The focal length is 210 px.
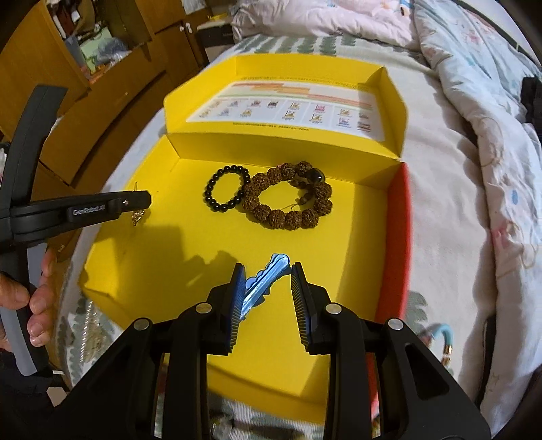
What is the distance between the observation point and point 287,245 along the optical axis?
0.22m

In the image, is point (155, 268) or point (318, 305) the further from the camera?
point (155, 268)

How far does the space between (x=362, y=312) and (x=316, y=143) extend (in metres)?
0.18

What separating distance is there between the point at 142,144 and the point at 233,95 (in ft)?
0.71

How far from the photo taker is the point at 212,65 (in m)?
0.53

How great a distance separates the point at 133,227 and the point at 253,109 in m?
0.24

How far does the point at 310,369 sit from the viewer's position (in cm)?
15.1

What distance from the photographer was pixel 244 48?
523 mm

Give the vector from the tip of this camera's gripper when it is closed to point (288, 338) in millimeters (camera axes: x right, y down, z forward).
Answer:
(18, 75, 40)

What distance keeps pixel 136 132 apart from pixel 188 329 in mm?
1168

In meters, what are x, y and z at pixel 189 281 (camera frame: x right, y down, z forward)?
(-0.086, 0.070, 0.213)

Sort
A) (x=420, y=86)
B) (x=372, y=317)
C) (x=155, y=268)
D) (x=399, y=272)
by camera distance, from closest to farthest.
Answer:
(x=399, y=272) < (x=372, y=317) < (x=155, y=268) < (x=420, y=86)

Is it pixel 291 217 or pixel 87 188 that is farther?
pixel 87 188

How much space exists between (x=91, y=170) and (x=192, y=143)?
81.5cm

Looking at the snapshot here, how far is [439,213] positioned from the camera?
0.669 ft

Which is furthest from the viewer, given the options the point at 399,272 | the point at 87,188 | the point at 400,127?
the point at 87,188

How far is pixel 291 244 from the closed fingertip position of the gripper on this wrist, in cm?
9.1

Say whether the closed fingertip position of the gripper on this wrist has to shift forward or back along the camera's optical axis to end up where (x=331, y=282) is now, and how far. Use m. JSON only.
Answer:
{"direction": "forward", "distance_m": 0.061}

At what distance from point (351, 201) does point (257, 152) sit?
0.13 meters

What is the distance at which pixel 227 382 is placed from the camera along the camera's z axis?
0.456ft

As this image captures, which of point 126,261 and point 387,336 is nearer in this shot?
point 387,336

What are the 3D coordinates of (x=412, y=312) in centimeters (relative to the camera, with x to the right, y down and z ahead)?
(14.8, 9.8, 16.1)

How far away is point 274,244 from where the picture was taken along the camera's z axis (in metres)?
0.22

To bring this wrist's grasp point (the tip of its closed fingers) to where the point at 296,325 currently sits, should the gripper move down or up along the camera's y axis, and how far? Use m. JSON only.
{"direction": "down", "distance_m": 0.063}

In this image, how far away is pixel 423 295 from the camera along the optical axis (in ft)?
0.55

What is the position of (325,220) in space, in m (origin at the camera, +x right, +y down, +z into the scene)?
(0.064, 0.003, 0.224)

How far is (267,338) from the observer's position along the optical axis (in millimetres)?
172
